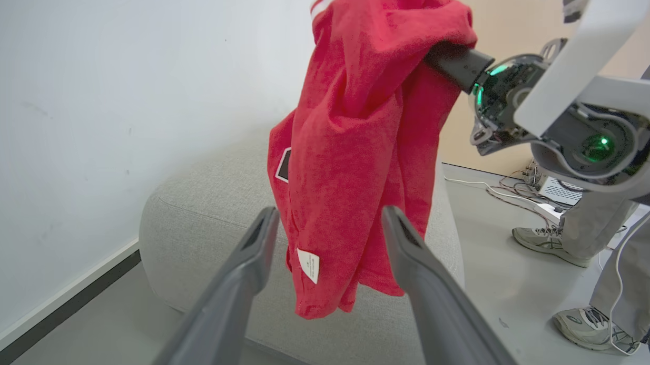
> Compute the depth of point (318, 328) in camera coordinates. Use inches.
14.6 inches
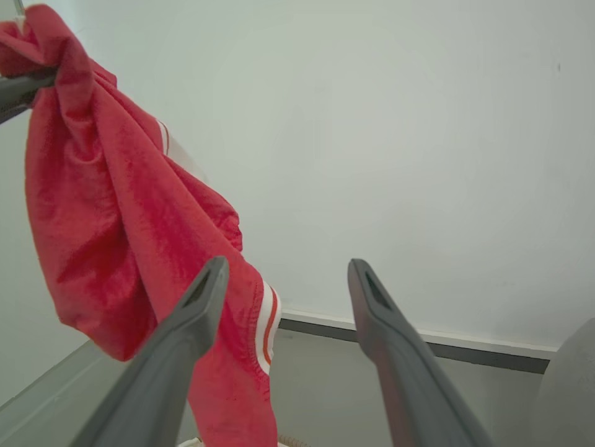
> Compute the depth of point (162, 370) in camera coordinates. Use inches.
2.6 inches
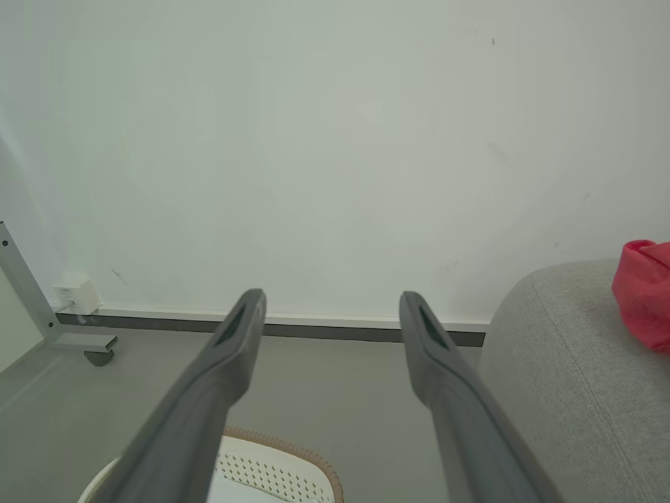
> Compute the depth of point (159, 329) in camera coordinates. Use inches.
37.2 inches
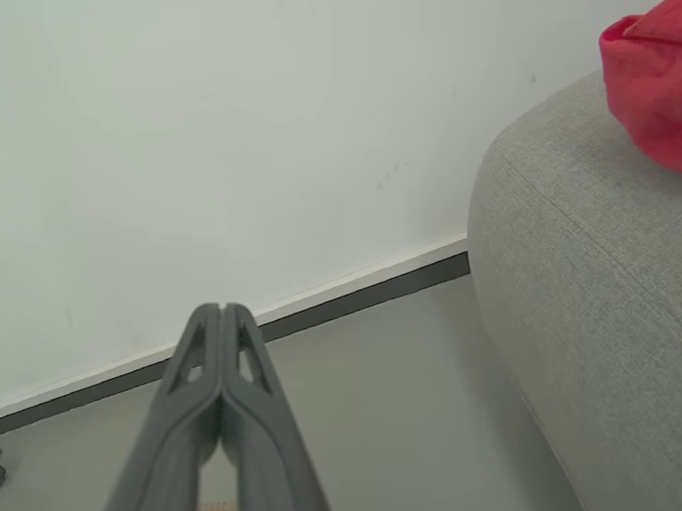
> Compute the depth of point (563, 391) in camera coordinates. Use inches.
13.2 inches
